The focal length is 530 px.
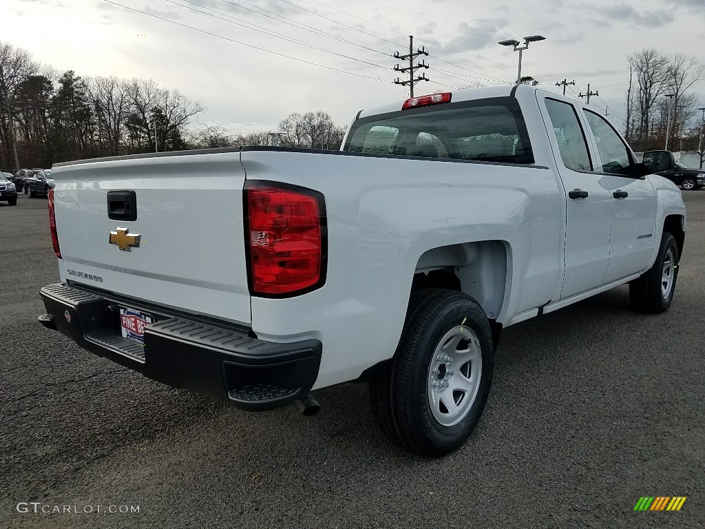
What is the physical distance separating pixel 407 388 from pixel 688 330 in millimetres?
3765

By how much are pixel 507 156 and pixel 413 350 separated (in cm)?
180

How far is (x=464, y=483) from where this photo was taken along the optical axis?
2.47m

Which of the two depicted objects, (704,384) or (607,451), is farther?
(704,384)

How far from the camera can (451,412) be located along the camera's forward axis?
9.11 ft

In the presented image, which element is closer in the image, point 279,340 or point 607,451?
point 279,340

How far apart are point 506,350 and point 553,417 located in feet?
4.17

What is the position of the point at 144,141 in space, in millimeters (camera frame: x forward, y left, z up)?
(64625, 25529, 15064)

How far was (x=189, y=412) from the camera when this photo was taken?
10.5 feet

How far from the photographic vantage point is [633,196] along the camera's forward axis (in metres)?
4.42

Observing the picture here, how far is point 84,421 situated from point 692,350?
452 cm

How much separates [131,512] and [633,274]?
14.6 feet

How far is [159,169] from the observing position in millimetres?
2291

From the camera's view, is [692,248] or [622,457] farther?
[692,248]

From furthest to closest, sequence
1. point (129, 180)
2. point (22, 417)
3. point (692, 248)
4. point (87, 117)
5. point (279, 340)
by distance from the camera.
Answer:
1. point (87, 117)
2. point (692, 248)
3. point (22, 417)
4. point (129, 180)
5. point (279, 340)

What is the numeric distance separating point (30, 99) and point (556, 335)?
70.3 m

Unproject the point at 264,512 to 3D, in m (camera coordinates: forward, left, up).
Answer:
(2.27, 0.38, -1.06)

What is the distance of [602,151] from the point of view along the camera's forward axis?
166 inches

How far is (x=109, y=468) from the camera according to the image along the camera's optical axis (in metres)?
2.60

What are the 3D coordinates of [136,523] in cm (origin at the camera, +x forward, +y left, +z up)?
(220, 90, -108)

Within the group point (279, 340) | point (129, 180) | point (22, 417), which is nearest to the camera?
point (279, 340)

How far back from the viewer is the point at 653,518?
2221 millimetres

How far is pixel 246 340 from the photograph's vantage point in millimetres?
2016
